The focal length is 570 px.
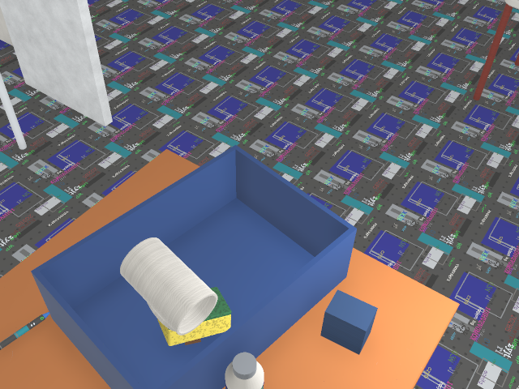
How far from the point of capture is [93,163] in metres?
2.093

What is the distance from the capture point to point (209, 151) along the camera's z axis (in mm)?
2149

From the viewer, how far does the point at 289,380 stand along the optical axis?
2.592 feet

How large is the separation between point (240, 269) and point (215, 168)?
6.75 inches

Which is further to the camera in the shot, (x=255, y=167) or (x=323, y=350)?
(x=255, y=167)

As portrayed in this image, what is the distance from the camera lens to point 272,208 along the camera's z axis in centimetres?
96.0

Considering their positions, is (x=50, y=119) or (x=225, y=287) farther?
(x=50, y=119)

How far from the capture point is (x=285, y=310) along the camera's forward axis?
31.31 inches

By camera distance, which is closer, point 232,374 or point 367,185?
point 232,374

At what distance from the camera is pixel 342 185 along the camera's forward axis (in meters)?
2.034

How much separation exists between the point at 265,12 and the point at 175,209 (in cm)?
222.3

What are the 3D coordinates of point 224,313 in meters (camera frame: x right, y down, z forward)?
(-0.049, 0.165, 0.788)

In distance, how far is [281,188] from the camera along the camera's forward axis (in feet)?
2.974

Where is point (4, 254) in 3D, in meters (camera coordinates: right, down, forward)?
(-0.806, 0.191, 1.788)

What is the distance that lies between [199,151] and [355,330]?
57.24 inches

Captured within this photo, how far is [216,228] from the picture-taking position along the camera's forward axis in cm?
97.9

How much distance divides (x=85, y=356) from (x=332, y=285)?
1.247 ft
